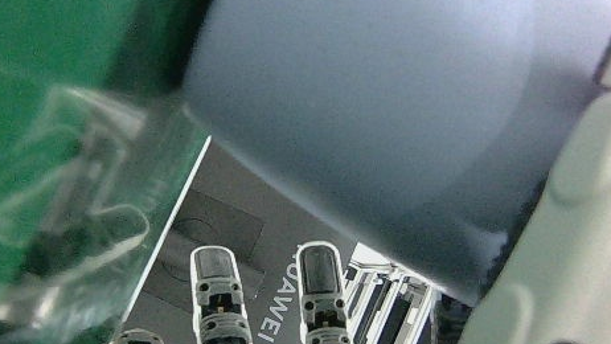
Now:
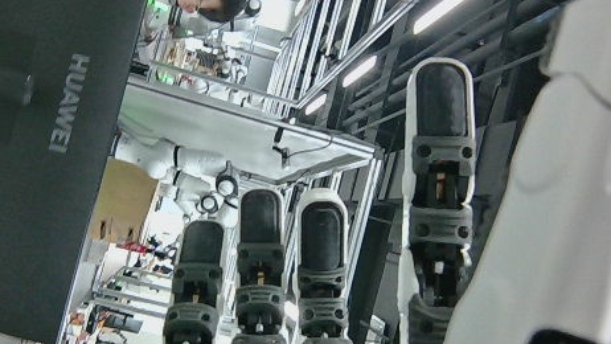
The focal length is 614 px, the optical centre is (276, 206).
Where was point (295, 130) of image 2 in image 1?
hidden
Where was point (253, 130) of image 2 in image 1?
hidden
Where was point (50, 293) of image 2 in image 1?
out of view
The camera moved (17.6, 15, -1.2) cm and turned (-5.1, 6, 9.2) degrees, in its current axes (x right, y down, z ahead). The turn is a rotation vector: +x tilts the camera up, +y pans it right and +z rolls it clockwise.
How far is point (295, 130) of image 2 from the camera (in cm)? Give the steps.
In image 1: hidden, so can't triangulate
Depth by eye ≈ 228.6 cm
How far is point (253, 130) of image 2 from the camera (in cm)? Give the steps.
In image 1: hidden, so can't triangulate
Depth by eye ≈ 240.7 cm
